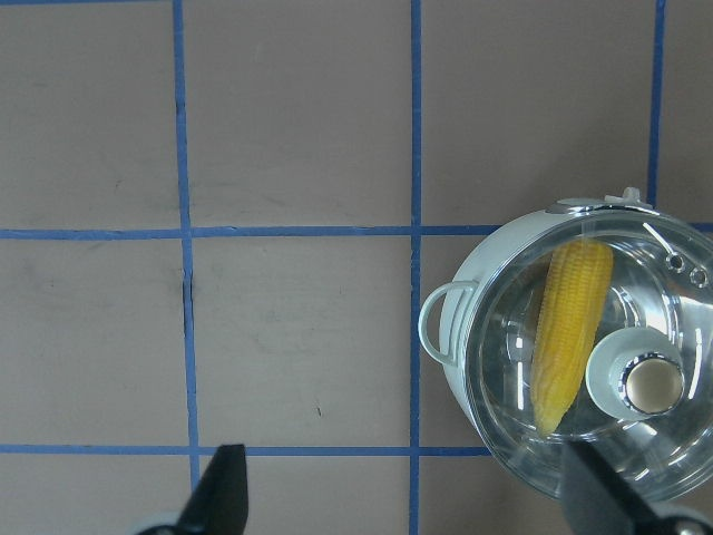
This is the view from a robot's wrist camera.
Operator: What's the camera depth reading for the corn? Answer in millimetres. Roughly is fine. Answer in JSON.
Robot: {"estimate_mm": 446}
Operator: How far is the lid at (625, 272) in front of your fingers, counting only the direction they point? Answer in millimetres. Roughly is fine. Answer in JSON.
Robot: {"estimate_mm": 319}
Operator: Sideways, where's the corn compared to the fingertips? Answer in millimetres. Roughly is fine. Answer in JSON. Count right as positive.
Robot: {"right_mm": 176}
